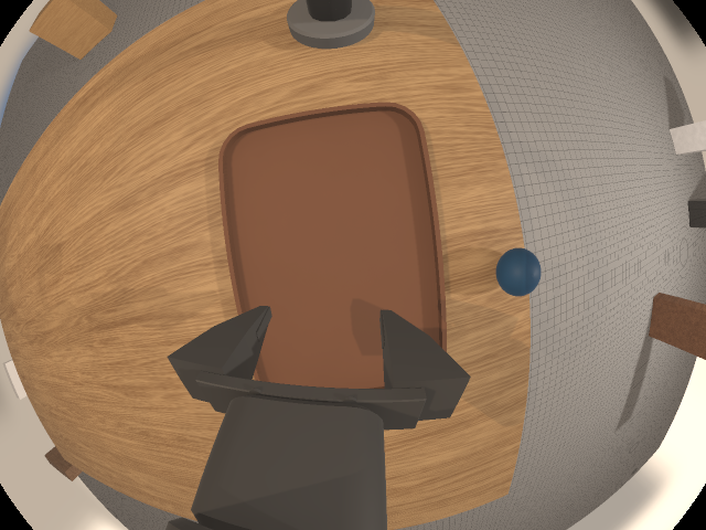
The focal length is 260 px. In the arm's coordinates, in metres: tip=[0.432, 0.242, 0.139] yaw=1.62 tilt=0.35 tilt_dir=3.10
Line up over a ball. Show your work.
Ball: at (519, 272)
Spot straight below the gripper: (333, 287)
Offset right in the picture ≈ 0.150 m
Offset up in the picture ≈ 0.020 m
Picture right, in the arm's axes = (cos(yaw), sin(yaw)) = (cos(1.62), sin(1.62)) = (-0.049, 0.999)
Picture up, in the arm's axes = (-sin(yaw), cos(yaw)) = (-0.999, -0.049)
Move = offset right * picture right + offset up * picture up = 0.150 * (-0.049, 0.999) + 0.020 * (-0.999, -0.049) = (-0.027, 0.149) m
New position = tip + move = (0.432, 0.242) + (-0.027, 0.149) = (0.405, 0.391) m
Distance to move = sqrt((-0.027)^2 + 0.149^2) = 0.151 m
Lined up to begin with (within 0.02 m)? 0.151 >= 0.02, so no
